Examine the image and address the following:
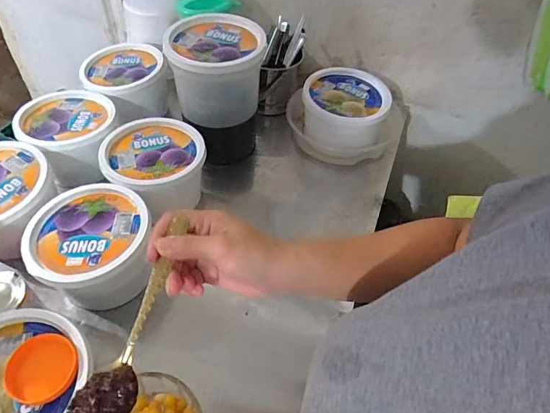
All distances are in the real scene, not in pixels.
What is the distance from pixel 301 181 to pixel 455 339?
2.123 ft

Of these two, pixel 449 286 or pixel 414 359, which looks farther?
pixel 449 286

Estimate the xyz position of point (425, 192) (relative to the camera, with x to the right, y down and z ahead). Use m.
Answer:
(0.437, -0.041, 1.207)

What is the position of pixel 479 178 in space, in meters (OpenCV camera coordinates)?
(0.552, -0.075, 1.123)

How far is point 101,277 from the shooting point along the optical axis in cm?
52.1

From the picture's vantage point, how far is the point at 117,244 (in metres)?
0.56

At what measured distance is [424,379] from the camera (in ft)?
0.76

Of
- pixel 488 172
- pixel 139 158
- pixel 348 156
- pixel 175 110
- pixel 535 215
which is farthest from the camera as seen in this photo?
pixel 488 172

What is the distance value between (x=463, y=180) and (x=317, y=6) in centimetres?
60.7

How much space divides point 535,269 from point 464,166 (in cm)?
96.5

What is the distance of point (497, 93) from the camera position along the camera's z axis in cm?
94.3

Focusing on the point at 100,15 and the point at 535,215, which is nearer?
the point at 535,215

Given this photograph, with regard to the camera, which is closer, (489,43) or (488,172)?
(489,43)

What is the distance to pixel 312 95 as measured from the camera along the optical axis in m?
0.85

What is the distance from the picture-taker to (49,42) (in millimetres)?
1406

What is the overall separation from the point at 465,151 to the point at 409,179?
0.558 ft

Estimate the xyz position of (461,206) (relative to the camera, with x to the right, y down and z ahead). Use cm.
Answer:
(37.9, -0.1, 84.2)

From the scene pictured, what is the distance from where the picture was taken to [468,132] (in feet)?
3.44

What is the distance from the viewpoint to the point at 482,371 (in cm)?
21.6

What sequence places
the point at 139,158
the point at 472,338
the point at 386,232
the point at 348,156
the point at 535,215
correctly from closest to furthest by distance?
the point at 472,338 < the point at 535,215 < the point at 386,232 < the point at 139,158 < the point at 348,156

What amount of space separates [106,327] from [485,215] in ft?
1.70

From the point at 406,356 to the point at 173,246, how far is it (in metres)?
0.19

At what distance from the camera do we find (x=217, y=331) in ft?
1.87
